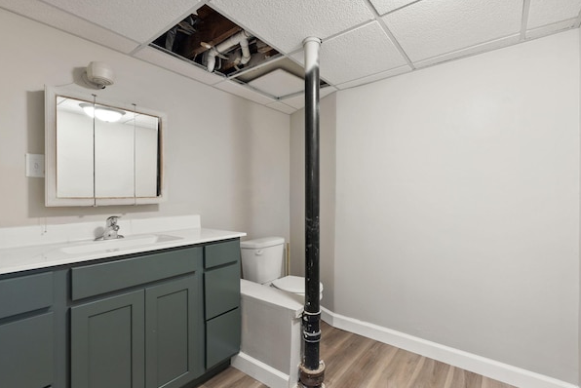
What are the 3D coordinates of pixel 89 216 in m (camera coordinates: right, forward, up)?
(-1.25, 1.73, -0.14)

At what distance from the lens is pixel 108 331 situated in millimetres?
1337

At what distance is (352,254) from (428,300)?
0.69 metres

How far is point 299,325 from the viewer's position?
179 centimetres

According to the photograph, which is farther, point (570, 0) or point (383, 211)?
point (383, 211)

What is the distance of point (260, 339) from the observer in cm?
188

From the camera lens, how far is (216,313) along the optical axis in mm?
1802

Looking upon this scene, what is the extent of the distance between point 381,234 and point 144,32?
7.26 ft

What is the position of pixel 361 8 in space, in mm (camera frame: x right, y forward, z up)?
(376, 1420, 986)

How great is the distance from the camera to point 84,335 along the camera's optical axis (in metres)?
1.26

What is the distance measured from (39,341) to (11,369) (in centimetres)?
11

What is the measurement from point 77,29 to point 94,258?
4.46ft

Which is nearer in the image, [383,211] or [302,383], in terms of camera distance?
[302,383]

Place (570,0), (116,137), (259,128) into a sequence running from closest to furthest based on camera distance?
(570,0), (116,137), (259,128)

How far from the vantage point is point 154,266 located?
1492 mm

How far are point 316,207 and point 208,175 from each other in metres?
1.10

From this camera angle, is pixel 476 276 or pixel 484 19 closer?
pixel 484 19

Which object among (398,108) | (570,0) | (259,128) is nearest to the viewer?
(570,0)

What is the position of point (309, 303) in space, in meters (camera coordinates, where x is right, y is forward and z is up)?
(0.12, 1.73, -0.69)

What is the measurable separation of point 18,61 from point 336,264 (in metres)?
2.60

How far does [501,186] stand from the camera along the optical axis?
178 centimetres

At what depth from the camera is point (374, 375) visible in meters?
1.86

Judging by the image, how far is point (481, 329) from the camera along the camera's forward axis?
1862 mm
